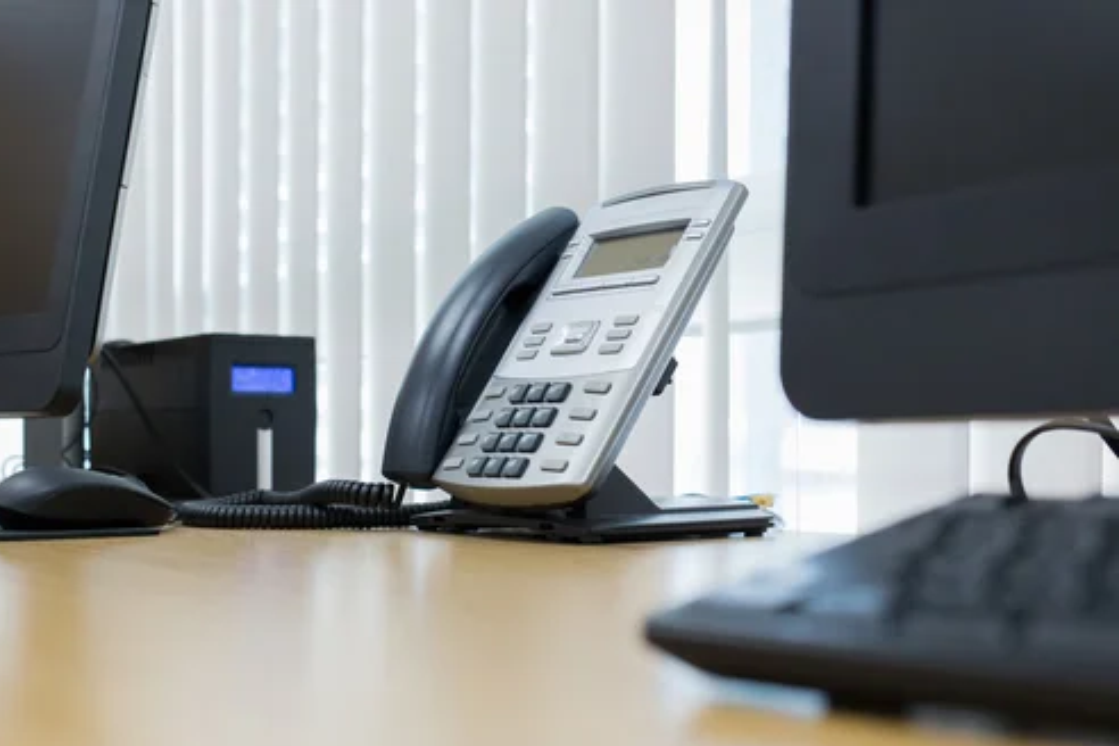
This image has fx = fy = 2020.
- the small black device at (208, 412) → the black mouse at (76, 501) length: 38.3 cm.
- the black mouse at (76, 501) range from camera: 112.2 cm.
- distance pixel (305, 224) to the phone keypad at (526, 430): 93.6 cm.
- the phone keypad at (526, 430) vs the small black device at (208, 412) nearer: The phone keypad.
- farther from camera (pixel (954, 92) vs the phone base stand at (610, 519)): The phone base stand at (610, 519).
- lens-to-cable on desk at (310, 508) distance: 123.2 cm.
